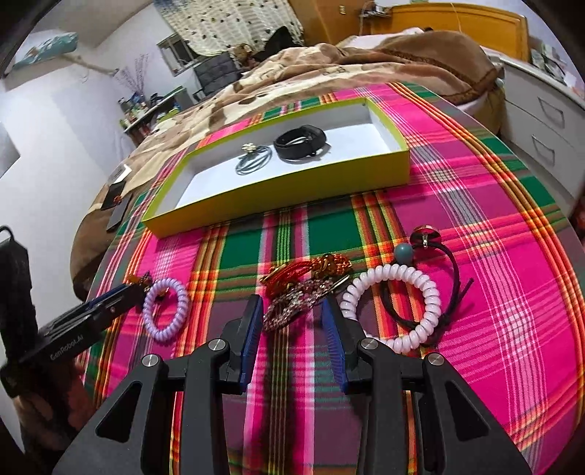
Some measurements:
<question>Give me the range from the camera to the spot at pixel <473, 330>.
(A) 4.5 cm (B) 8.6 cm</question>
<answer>B</answer>
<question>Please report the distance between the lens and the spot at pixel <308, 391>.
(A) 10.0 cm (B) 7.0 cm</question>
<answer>A</answer>
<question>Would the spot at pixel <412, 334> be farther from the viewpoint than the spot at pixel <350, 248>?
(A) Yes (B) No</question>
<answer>B</answer>
